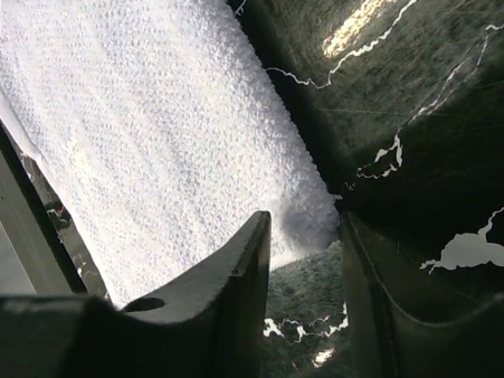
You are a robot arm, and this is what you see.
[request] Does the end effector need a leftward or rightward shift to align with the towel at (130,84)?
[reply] left
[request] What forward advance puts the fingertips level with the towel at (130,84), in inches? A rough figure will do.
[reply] 3
